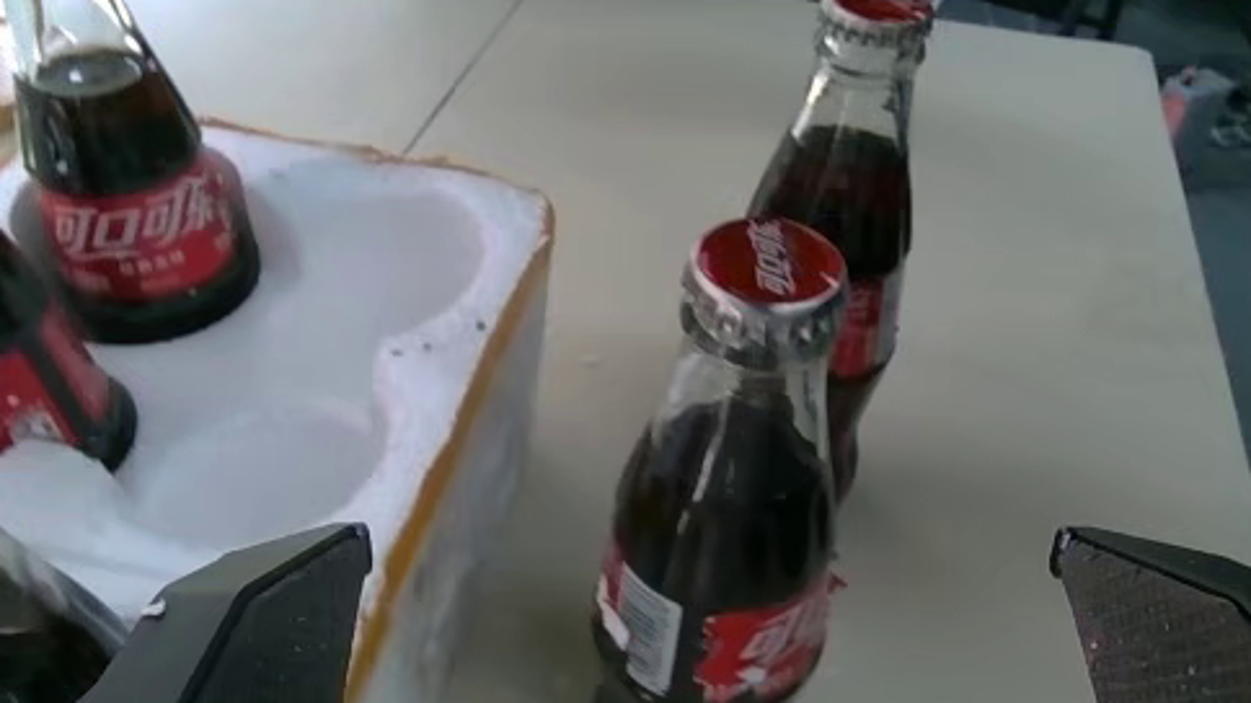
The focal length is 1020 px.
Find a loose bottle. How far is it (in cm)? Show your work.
Location: (727, 559)
Edges: (615, 497), (832, 544)
Apparent span = sqrt((832 - 615)^2 + (544 - 497)^2) = 222 px
Physical span ≈ 4.8 cm
Depth = focal length * physical span / apparent span = 1020 * 4.8 / 222 = 22.1 cm
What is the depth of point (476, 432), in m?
0.28
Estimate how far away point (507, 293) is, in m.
0.28
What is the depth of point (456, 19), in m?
0.64
